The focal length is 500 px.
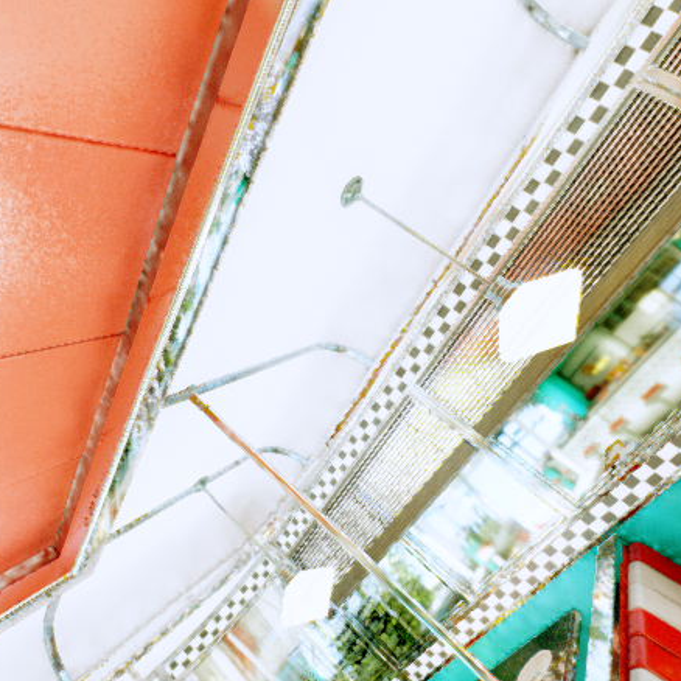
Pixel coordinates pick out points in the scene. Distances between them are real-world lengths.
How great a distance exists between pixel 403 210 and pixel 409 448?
1.62 metres

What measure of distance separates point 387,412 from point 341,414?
1.08 ft

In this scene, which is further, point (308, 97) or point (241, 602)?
point (241, 602)

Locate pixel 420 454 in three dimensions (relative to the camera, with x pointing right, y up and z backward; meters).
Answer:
(0.53, -0.79, -3.41)

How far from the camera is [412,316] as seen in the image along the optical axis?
125 inches

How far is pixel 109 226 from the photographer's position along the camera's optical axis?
144 centimetres

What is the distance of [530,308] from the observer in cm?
184

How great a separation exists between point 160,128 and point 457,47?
1463 millimetres

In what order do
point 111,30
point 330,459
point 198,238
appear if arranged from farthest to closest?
point 330,459 → point 198,238 → point 111,30

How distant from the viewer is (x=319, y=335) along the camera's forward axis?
313 cm

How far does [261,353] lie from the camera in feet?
8.53

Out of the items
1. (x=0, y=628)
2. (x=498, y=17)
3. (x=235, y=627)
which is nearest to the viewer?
(x=0, y=628)

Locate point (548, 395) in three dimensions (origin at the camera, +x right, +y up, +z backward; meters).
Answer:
(1.21, -0.34, -3.04)

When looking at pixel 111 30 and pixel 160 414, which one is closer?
pixel 111 30

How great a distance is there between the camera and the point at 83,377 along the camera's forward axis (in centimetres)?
173

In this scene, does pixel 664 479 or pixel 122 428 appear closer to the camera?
pixel 122 428

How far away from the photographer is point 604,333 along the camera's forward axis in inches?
112

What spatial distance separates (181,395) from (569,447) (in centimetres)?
227

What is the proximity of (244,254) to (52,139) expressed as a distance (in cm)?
82

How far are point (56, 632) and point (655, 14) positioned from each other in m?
4.35

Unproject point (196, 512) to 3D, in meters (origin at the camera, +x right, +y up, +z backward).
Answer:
(-1.04, -1.24, -3.42)

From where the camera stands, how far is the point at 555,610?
319 cm

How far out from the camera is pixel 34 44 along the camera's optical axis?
101 cm
